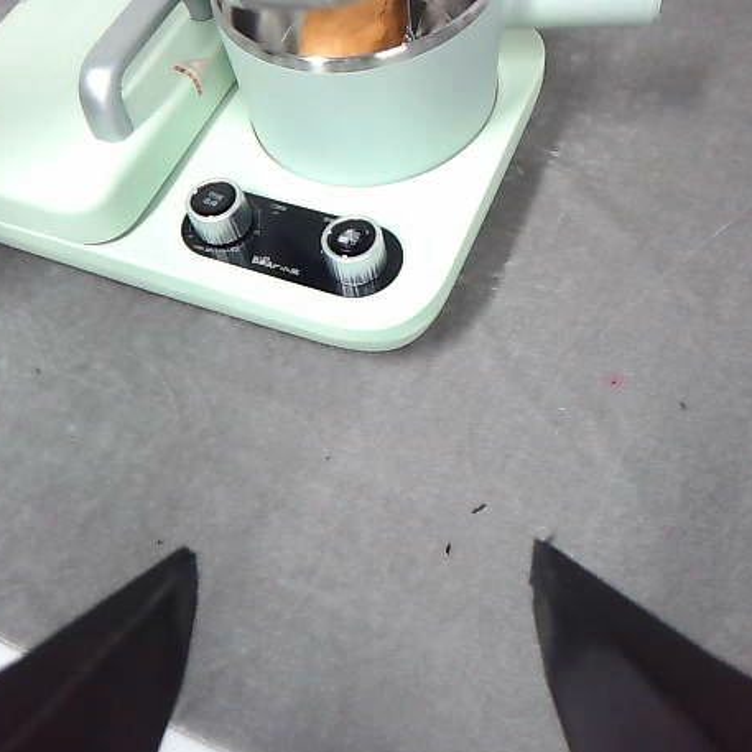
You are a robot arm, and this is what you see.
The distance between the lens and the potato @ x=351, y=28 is 0.382 m.
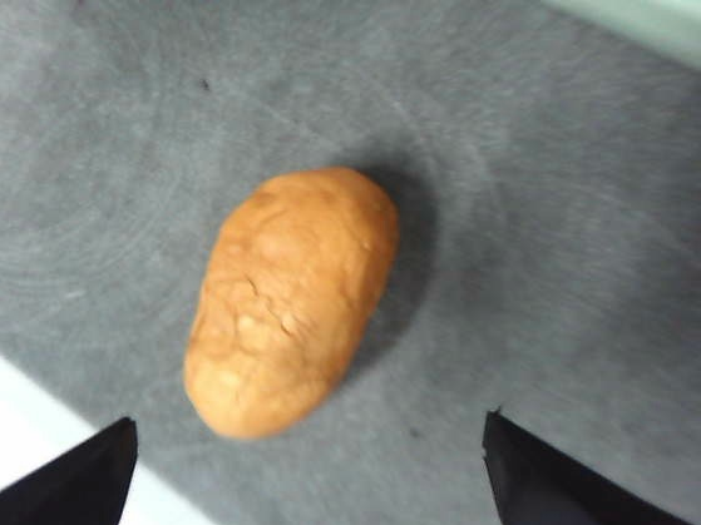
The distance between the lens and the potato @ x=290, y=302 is 0.157 m.
